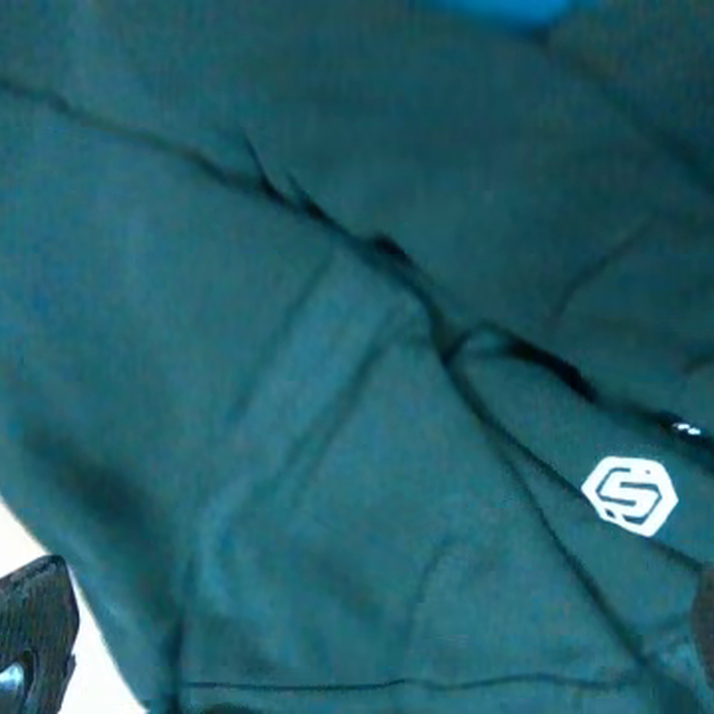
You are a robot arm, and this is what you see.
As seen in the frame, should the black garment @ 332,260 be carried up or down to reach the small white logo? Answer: down
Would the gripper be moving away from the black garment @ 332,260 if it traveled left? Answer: nope
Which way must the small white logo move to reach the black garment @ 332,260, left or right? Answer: left
